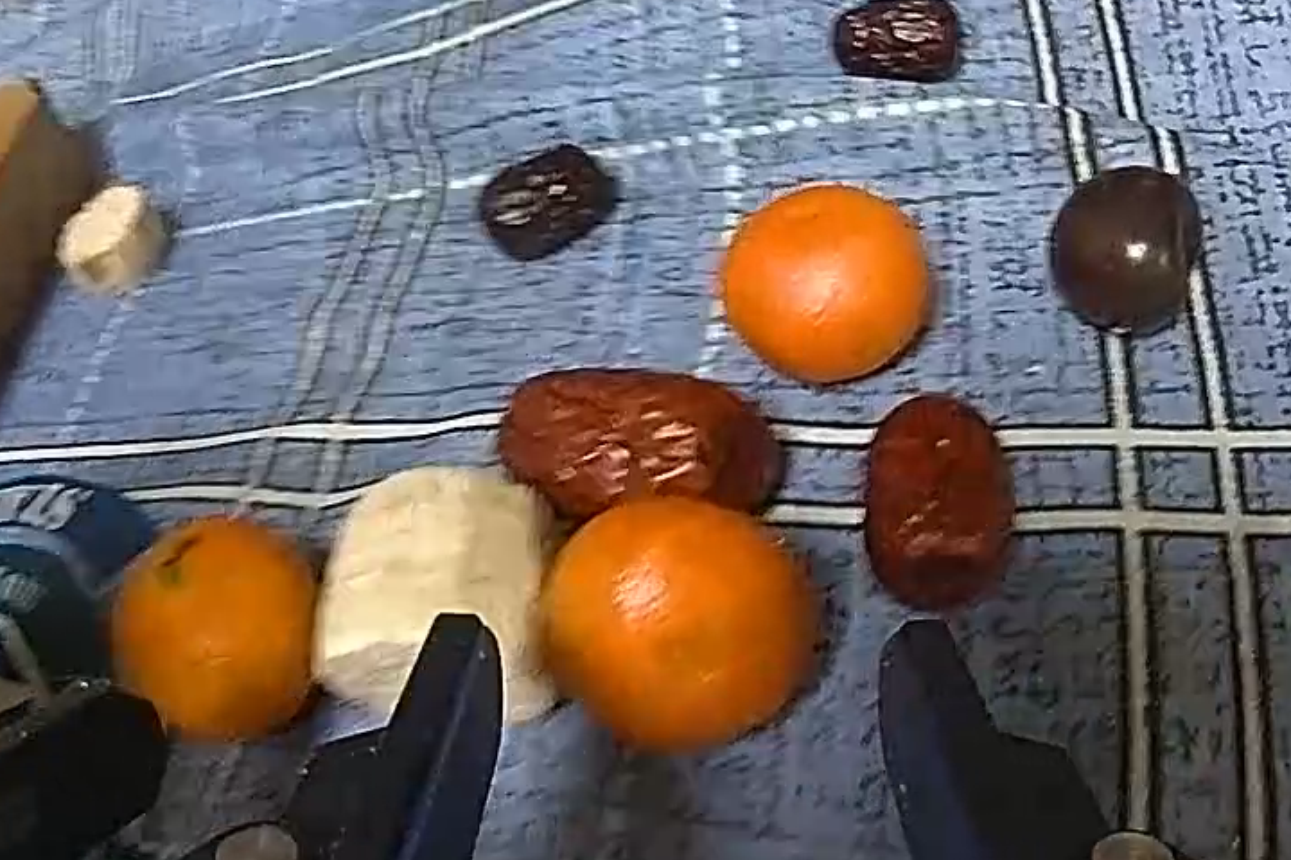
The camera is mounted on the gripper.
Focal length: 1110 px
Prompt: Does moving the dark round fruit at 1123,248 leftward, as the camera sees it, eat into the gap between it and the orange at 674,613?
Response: Yes.

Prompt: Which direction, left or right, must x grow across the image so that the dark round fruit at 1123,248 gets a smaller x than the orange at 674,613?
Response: Left.

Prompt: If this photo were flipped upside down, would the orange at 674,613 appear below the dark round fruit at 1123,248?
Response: No.

